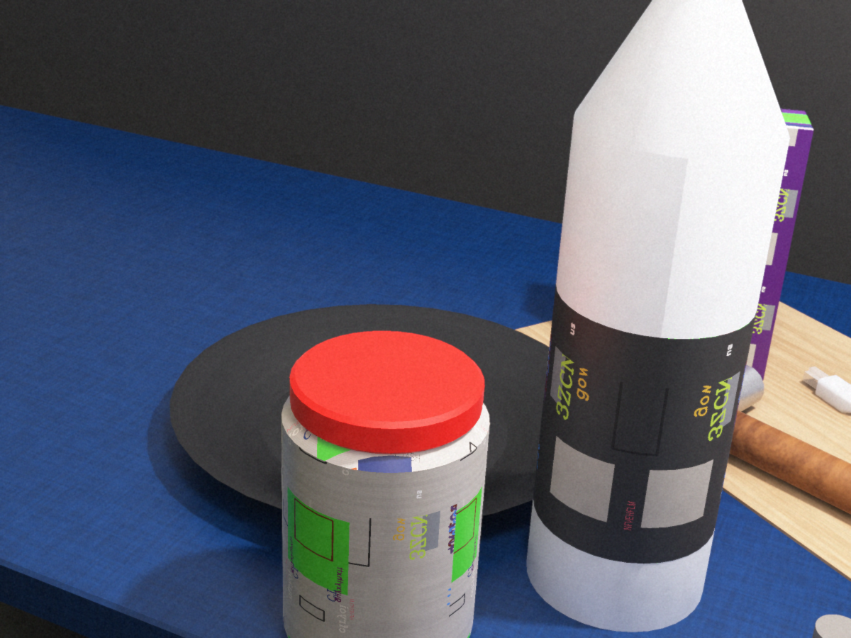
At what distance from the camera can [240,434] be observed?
675mm

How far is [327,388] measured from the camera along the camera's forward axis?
478 mm

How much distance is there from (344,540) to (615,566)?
5.33 inches

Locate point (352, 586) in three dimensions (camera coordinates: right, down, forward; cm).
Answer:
(-3.0, 11.0, 48.8)

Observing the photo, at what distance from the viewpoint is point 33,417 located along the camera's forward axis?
0.697 meters

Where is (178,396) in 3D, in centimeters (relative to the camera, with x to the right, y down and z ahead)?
(-14.2, 4.5, 68.1)

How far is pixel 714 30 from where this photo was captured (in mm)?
453

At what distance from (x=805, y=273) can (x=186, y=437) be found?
0.642 m

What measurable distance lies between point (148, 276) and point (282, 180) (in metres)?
0.233

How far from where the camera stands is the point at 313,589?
49.9cm

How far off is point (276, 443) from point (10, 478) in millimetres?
145

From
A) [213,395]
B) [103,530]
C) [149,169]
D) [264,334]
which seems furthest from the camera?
[149,169]

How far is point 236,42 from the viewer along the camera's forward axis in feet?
4.039

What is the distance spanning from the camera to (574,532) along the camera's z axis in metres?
0.542

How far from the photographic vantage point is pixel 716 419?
51.3 centimetres

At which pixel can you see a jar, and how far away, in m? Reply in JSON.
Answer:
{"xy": [382, 488], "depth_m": 0.465}

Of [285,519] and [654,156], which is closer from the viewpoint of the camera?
[654,156]

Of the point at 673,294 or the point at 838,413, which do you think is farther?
the point at 838,413
